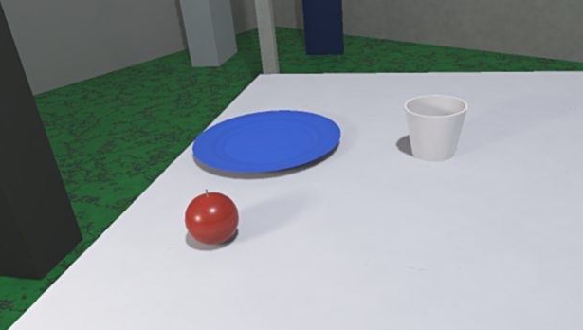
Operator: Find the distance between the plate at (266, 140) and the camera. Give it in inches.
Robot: 34.5 inches
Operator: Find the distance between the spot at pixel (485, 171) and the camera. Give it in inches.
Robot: 28.4 inches
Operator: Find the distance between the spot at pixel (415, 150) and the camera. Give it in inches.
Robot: 30.3 inches
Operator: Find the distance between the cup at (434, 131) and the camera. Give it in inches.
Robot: 28.7 inches
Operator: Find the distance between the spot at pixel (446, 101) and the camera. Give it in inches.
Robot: 30.9 inches
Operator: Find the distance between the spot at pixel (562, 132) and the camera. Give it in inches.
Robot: 31.9 inches
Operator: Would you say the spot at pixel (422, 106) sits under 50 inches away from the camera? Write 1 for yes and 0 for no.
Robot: 1
